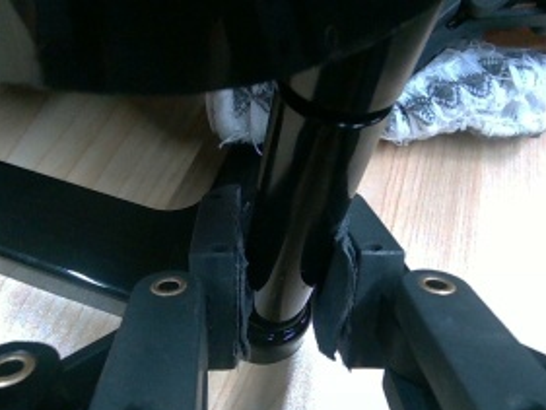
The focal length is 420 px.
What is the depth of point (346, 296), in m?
0.078
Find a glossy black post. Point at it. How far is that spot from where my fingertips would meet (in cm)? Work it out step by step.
Where the fingertips would meet: pixel (288, 240), depth ≈ 11.2 cm
Glossy black post: pixel (335, 100), depth ≈ 5.5 cm
Ahead = object depth − fingertip depth = 5.5 − 11.2 = -5.7 cm
Right of the fingertips ≈ 0.1 cm
Down from the fingertips ≈ -1.9 cm
Distance = √(ahead² + right² + down²) = √((-5.7)² + 0.1² + (-1.9)²) = 6.0 cm
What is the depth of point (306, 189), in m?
0.067
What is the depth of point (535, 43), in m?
0.216
